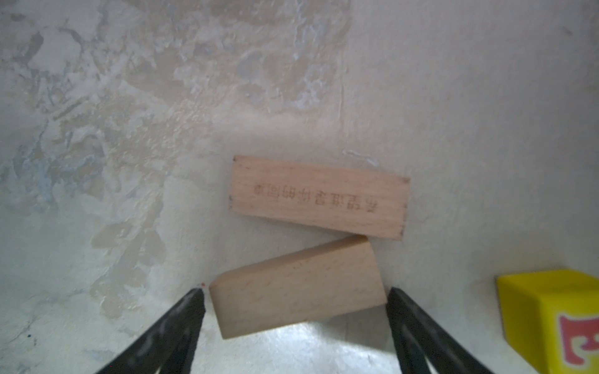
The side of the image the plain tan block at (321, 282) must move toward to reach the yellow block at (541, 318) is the right.
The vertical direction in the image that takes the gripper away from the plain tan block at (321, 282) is down.
